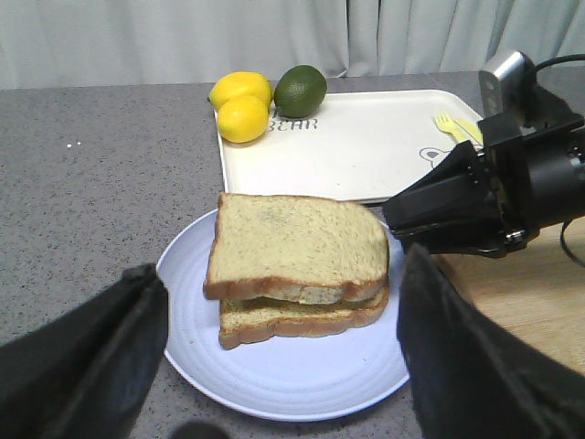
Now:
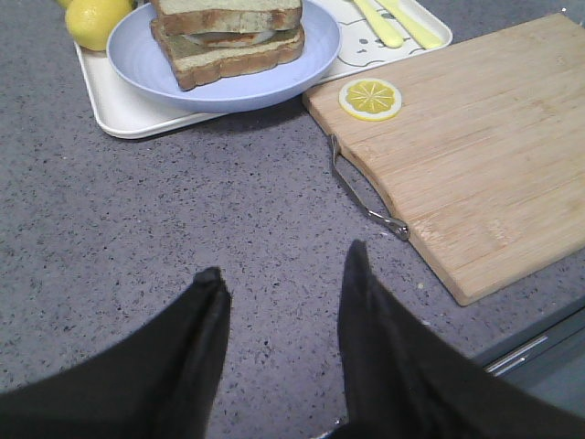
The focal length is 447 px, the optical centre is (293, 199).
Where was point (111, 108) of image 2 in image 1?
[237, 186]
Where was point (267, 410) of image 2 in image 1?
out of view
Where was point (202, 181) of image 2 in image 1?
hidden
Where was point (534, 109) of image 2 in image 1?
out of view
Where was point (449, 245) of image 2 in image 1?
hidden
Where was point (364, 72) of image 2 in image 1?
hidden
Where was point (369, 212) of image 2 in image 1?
hidden
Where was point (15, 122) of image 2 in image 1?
[161, 184]
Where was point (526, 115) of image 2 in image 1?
out of view
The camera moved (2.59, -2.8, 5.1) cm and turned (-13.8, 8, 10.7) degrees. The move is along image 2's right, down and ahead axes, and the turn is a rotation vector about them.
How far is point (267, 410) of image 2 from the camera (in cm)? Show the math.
Match in image 1: out of view, so can't triangulate
Estimated depth ≈ 26.0 cm
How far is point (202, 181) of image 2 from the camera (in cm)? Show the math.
Match in image 1: hidden, so can't triangulate
Estimated depth ≈ 36.9 cm
